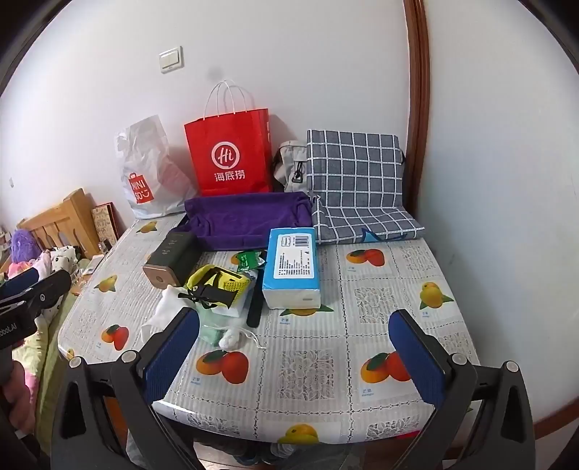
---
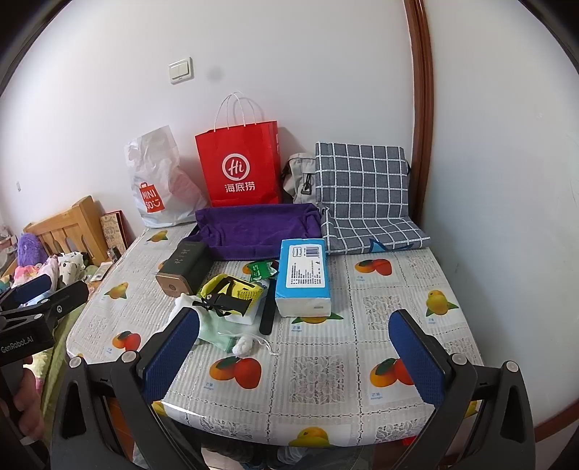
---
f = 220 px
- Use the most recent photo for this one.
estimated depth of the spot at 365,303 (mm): 390
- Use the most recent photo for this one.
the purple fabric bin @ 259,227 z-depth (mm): 617
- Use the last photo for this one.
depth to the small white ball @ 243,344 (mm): 315
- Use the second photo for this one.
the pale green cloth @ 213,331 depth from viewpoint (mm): 335
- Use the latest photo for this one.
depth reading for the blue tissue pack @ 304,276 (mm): 378
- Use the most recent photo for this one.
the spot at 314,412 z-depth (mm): 242
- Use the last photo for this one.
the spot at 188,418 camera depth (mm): 228
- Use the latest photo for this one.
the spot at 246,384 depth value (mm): 279
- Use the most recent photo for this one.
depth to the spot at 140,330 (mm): 350
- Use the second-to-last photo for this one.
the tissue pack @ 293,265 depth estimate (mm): 366
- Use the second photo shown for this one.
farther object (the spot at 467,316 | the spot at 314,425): spot at 467,316
